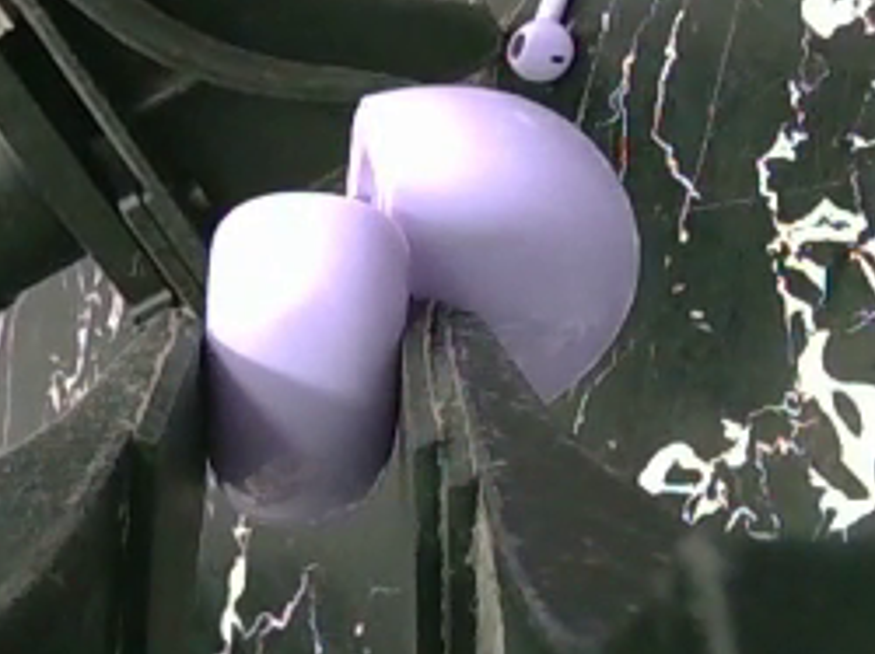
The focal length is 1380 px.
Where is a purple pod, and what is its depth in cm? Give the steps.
Location: (302, 267)
Edge pixels: (308, 194), (308, 519)
Span in the image = 519 − 194 = 325 px
True span ≈ 3.2 cm
Distance from the camera = focal length × true span / span in the image = 1380 × 3.2 / 325 = 13.6 cm
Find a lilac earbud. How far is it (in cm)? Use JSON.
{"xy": [544, 50], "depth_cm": 33.3}
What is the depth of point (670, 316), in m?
0.305
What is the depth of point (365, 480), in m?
0.135
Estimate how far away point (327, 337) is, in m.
0.129
